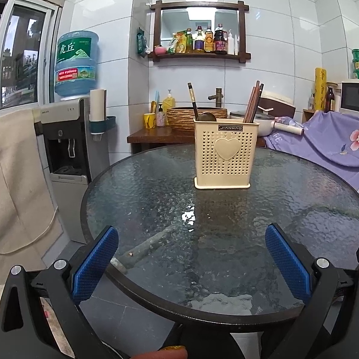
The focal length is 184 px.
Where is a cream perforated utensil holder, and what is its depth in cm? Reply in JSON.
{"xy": [226, 154], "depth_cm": 39.3}
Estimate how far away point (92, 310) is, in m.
0.653
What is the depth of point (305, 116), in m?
1.270
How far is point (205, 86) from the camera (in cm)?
129.1
